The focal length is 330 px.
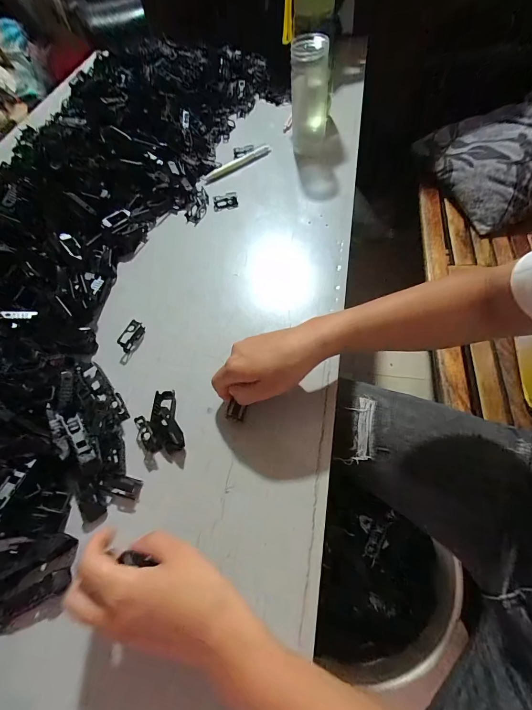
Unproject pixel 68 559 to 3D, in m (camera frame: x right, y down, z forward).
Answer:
(-0.182, 0.188, 0.305)

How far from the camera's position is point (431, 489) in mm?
415

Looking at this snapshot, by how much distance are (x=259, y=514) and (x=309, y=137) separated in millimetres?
642

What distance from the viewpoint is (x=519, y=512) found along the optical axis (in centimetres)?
37.7

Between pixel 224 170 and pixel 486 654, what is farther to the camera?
pixel 224 170

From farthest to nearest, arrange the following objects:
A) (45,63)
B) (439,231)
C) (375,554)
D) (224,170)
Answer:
(45,63) > (439,231) > (224,170) > (375,554)

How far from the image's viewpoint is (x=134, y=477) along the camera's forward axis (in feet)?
1.098

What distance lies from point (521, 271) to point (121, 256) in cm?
49.6

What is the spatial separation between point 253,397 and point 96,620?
19.6 cm

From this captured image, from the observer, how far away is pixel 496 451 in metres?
0.411

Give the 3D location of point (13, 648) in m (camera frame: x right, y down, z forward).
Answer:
(-0.209, 0.242, 0.274)

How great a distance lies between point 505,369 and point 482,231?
382 mm

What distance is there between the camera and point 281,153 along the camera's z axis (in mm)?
631

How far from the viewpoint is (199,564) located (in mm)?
241

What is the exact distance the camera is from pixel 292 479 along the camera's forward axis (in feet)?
1.061

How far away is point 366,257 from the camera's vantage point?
1008 mm

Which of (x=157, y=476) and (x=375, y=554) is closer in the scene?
(x=157, y=476)

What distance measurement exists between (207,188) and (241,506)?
1.667 ft

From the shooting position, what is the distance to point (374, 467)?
437 mm

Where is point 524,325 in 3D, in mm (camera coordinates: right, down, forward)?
(247, -29, 317)

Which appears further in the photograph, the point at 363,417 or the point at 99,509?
the point at 363,417

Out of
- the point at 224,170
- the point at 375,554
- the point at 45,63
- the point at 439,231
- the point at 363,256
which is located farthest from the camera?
the point at 45,63

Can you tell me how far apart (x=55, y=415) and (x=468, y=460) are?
47.8 cm
